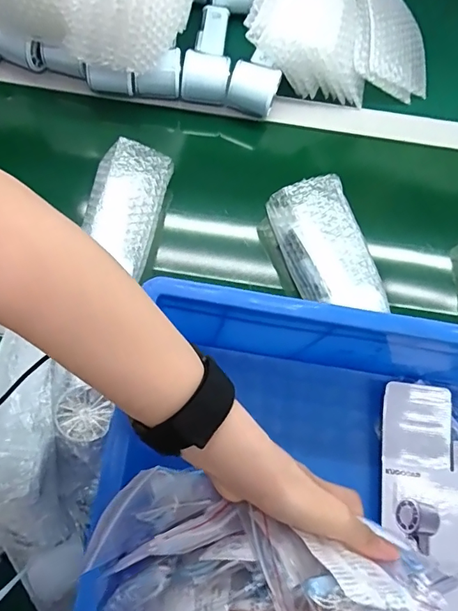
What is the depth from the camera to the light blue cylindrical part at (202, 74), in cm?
58.4
